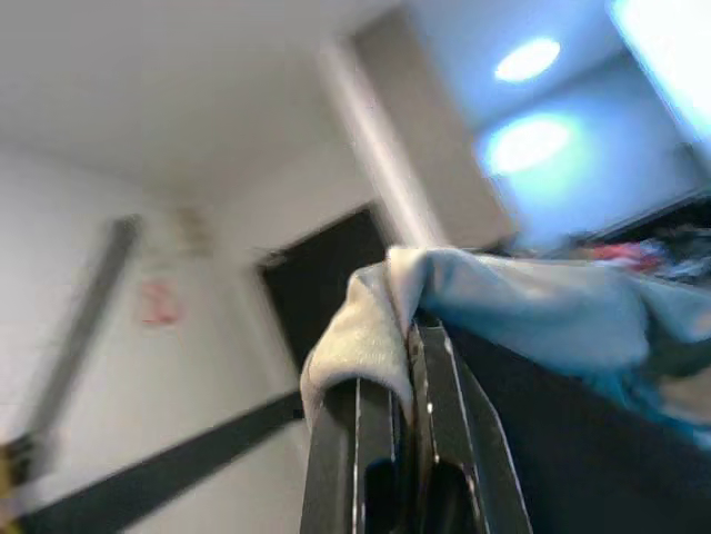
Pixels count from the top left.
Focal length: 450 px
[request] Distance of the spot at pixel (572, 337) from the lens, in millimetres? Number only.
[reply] 114
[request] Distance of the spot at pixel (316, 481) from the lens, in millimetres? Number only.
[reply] 63
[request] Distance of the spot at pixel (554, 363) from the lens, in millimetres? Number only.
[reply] 113
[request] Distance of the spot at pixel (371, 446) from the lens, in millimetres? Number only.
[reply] 65
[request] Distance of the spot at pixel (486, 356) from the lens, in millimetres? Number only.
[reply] 102
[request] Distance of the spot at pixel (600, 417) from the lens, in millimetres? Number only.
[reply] 93
